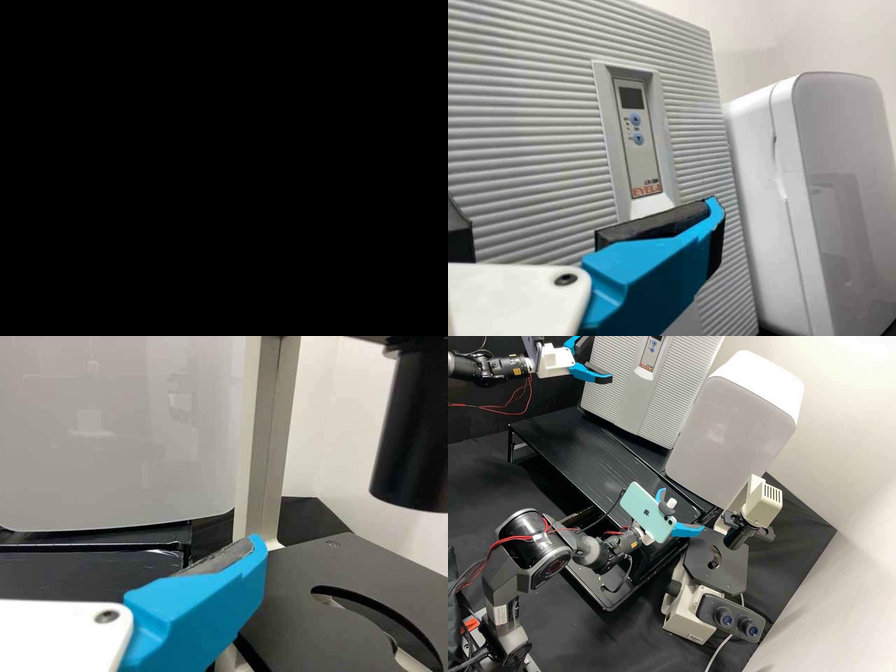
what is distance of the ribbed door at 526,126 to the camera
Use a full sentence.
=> The estimated depth of the ribbed door at 526,126 from the camera is 9 in.
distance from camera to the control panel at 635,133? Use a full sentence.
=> In camera coordinates, the control panel at 635,133 has a depth of 11 in.
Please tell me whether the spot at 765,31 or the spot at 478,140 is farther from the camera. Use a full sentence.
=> Between the spot at 765,31 and the spot at 478,140, the one lying at greater depth is the spot at 765,31.
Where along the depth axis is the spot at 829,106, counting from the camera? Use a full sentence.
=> The depth of the spot at 829,106 is 14 in.
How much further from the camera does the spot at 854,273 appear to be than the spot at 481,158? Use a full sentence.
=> Measured from the camera, the spot at 854,273 sits behind the spot at 481,158 by 6 in.
